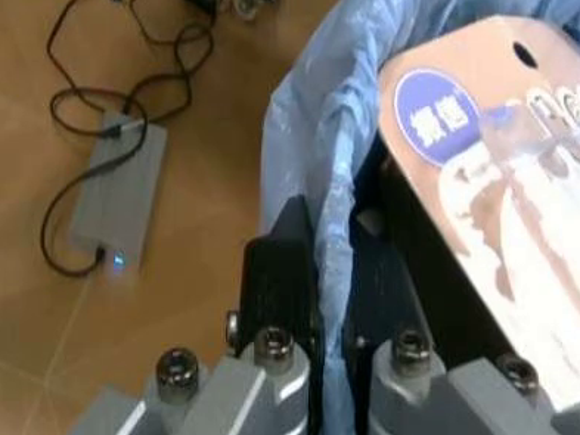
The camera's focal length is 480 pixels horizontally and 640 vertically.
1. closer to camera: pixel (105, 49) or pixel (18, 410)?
pixel (18, 410)
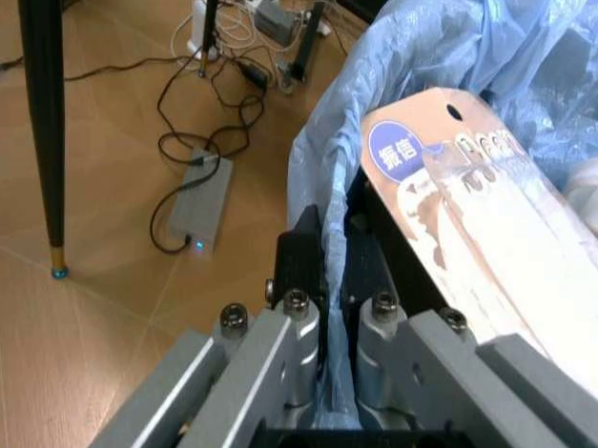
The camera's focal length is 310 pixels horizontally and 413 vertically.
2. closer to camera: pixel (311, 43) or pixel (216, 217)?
pixel (216, 217)
